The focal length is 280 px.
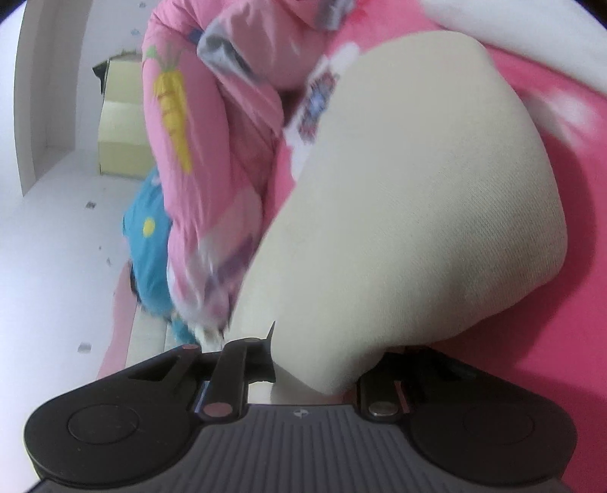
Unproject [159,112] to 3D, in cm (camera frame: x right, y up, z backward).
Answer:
(-26.1, 26.9, -42.4)

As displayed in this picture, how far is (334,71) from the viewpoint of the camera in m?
0.318

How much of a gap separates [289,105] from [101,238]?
1661mm

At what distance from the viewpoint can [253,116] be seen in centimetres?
47.4

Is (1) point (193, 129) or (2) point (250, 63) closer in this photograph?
(2) point (250, 63)

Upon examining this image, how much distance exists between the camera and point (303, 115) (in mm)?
389

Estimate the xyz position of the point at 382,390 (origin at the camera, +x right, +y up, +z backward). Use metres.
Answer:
(0.021, -0.033, -0.063)

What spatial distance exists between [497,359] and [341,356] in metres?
0.078

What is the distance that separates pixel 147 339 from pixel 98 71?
6.420ft

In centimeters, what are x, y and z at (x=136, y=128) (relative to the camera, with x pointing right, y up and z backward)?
(-125.4, 98.7, -172.3)

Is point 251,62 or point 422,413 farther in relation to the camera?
point 251,62

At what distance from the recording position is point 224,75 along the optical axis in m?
0.400

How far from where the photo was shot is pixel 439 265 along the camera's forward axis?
0.061m

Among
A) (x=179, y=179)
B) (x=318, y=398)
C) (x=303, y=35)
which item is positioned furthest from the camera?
(x=179, y=179)

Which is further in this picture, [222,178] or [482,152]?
[222,178]

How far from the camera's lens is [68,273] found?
1.235m

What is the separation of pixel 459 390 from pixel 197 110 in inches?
22.03

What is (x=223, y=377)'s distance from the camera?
68 mm

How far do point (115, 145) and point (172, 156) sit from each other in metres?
1.938

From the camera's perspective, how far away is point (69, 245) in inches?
52.89

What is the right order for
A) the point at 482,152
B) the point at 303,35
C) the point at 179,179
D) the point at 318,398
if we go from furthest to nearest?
the point at 179,179
the point at 303,35
the point at 318,398
the point at 482,152

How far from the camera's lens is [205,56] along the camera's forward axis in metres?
0.375

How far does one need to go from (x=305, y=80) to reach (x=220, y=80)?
163 mm
